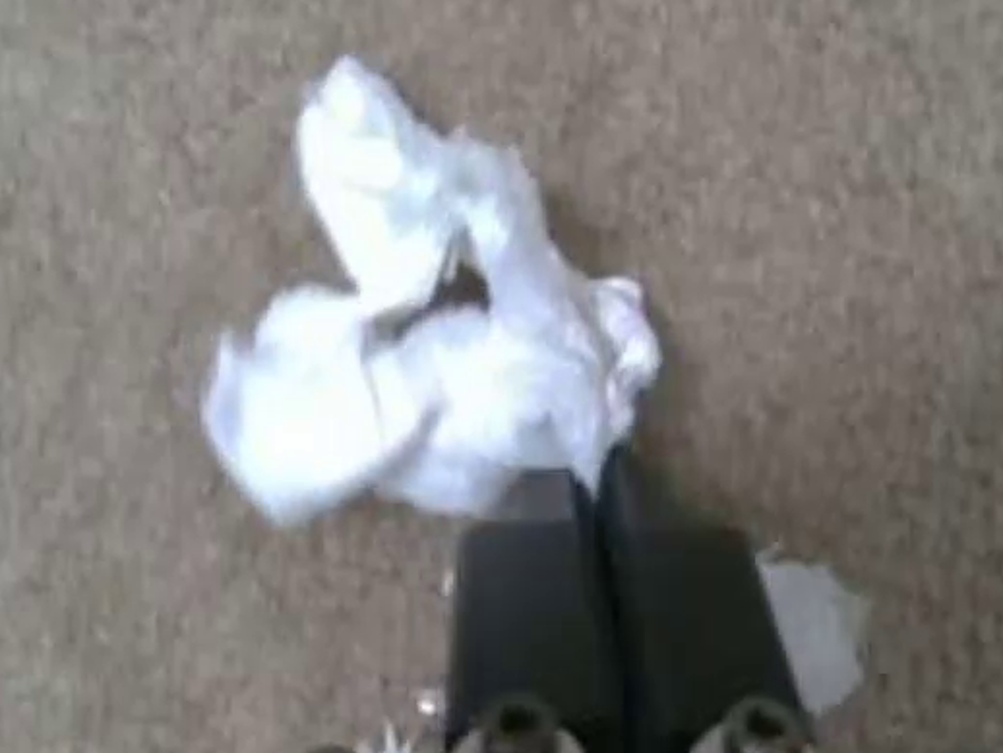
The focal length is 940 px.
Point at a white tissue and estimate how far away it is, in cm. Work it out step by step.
Location: (361, 390)
Edges: (305, 286), (635, 403)
Size in pixels = √((635 − 305)² + (403 − 286)²) = 350 px
Physical size ≈ 5.1 cm
Depth = focal length × physical size ÷ size in pixels = 940 × 5.1 ÷ 350 = 13.7 cm
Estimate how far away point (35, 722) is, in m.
0.140
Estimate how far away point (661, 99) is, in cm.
13.5
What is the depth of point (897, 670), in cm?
12.4
